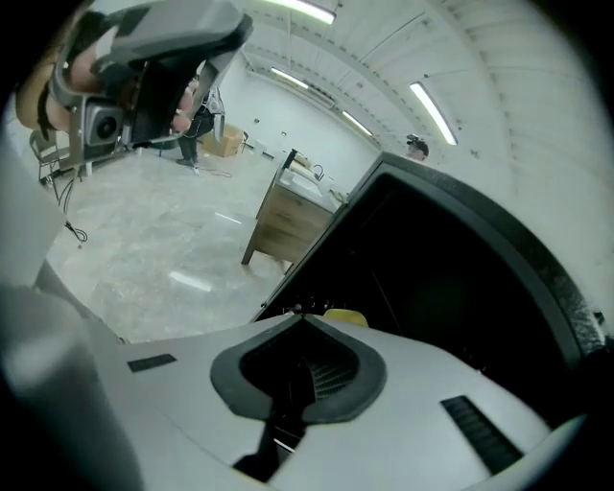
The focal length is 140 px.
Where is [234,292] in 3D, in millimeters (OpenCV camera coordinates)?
(-537, 371, 1025)

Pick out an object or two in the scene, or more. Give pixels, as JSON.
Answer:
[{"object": "container", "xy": [345, 317]}]

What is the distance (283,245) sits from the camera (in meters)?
1.20

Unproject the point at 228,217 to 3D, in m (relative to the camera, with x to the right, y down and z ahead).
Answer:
(-0.922, -0.325, 1.642)

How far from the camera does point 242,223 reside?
5.511ft

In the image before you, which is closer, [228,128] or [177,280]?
[177,280]

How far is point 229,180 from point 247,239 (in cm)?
158.5

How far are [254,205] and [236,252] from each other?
1.09 meters

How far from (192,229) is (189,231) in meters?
0.04

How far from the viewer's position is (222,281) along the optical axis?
1029mm

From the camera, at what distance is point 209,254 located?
1.14 metres

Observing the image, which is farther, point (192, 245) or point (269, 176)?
point (269, 176)

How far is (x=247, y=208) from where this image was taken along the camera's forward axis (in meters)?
2.01

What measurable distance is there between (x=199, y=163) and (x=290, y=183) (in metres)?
2.69

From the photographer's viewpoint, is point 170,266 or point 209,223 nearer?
point 170,266

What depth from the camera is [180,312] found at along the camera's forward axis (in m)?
0.71

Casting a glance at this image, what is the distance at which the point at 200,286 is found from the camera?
35.63 inches

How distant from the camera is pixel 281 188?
869mm
